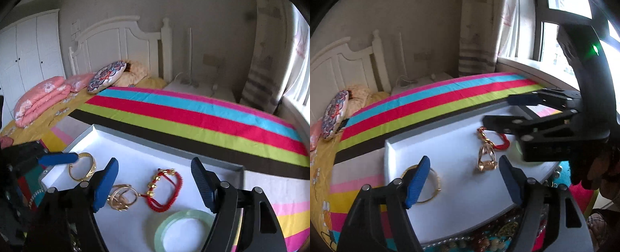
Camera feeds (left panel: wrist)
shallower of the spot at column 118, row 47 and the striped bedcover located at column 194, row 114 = The striped bedcover located at column 194, row 114
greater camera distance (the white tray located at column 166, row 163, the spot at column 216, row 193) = The white tray located at column 166, row 163
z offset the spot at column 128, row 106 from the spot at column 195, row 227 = 25.4 centimetres
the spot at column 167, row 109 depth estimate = 33.1 centimetres
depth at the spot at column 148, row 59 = 98.8 centimetres
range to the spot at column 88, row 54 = 119.3 centimetres
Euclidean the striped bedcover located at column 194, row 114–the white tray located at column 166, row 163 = 16.7 centimetres
